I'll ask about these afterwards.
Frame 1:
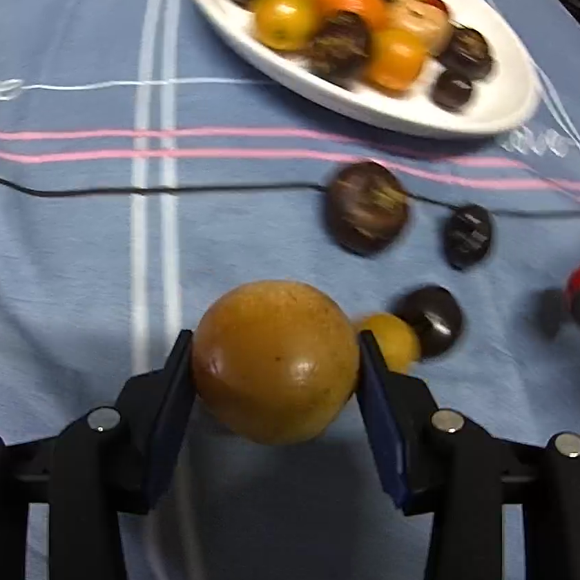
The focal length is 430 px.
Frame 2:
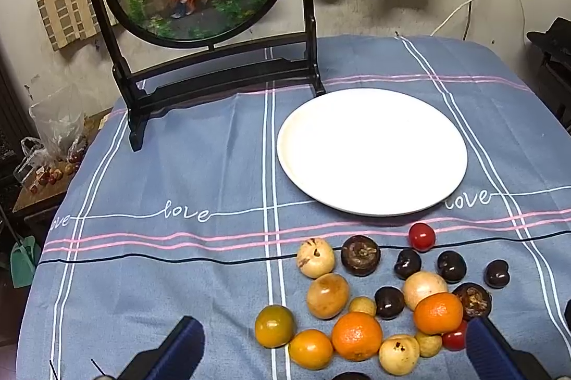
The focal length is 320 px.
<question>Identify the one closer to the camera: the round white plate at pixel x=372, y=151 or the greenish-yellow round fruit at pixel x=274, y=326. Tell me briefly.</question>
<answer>the greenish-yellow round fruit</answer>
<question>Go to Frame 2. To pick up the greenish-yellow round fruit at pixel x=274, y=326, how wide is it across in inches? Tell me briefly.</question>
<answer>Approximately 1.5 inches.</answer>
